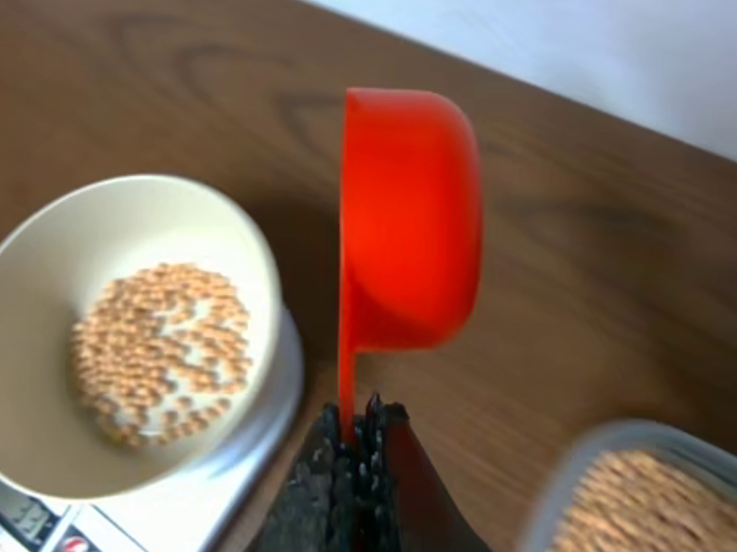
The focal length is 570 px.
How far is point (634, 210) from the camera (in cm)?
38.6
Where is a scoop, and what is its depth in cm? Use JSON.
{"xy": [410, 199], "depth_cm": 10.4}
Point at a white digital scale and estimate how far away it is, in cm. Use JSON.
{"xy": [145, 533], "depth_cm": 31.3}
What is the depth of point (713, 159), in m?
0.395
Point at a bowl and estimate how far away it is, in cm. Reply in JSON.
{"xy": [129, 224], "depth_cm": 33.6}
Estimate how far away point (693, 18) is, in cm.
32.8
